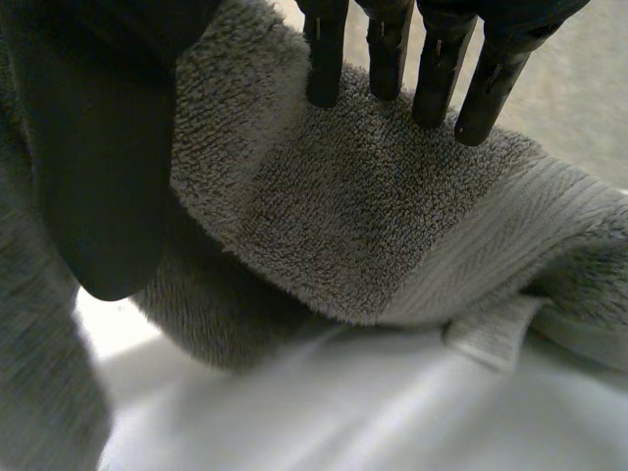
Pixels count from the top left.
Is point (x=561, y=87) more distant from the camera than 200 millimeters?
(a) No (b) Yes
b
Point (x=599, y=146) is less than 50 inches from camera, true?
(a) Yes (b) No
a
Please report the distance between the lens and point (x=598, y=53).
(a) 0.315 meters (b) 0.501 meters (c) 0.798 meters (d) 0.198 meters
b
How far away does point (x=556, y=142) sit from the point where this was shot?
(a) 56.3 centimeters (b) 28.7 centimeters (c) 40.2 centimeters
a
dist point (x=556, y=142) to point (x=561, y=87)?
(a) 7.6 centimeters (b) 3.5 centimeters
a
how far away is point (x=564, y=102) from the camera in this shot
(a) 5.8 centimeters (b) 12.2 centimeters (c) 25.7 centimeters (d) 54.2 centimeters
d
